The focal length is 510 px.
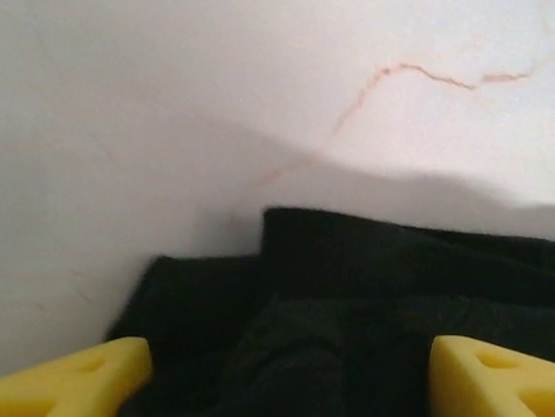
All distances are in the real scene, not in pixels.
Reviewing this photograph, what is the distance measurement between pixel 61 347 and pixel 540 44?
178mm

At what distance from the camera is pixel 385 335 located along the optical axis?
10.2 cm

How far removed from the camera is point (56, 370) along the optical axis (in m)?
0.080

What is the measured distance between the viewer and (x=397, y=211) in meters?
0.142

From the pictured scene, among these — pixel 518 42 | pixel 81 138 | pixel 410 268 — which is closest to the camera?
pixel 81 138

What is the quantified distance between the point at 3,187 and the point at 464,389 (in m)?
0.085

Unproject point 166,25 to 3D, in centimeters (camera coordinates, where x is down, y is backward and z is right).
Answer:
(-3.9, -10.7, -2.4)

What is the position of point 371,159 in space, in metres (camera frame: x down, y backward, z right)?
(-0.013, -0.137, 0.025)

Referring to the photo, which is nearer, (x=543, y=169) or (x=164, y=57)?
(x=164, y=57)

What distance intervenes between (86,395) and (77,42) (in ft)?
0.213

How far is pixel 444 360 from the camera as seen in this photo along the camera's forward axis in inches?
3.47

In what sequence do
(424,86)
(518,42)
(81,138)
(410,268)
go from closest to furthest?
(81,138), (410,268), (424,86), (518,42)

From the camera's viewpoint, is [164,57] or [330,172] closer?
[164,57]

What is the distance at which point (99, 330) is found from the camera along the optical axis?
102 mm

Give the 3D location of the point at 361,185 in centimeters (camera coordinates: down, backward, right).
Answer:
(-0.6, -13.5, 2.2)

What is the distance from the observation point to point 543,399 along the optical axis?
0.238ft

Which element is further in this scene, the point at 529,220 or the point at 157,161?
the point at 529,220

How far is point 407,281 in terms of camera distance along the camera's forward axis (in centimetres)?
11.9

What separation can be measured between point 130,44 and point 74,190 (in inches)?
1.25

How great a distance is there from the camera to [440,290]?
123mm

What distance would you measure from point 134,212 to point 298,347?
0.043 m

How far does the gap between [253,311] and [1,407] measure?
1.91 inches

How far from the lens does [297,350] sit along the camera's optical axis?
8.8 cm
